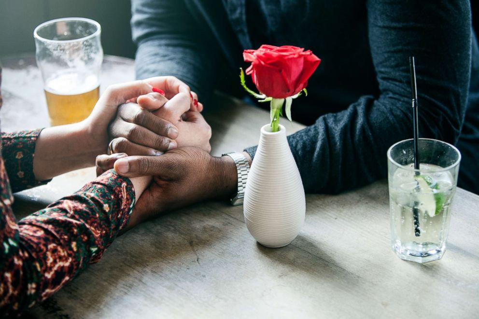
How wide is the pint glass of beer, so I know how far to open the claw? approximately 83 millimeters
What's the overall length of the clear sparkling drink seen at [421, 198]? approximately 123 millimeters
Test: the white ceramic vase width greater than 140 millimeters? no
which of the clear sparkling drink seen at [421, 198] and the pint glass of beer does the camera see from farther away the pint glass of beer
the lime wedge vs the silver wristwatch, which is further away the silver wristwatch
The lime wedge or the pint glass of beer: which one's larger? the pint glass of beer
Along its longest axis, how long is the white ceramic vase? approximately 123 millimeters
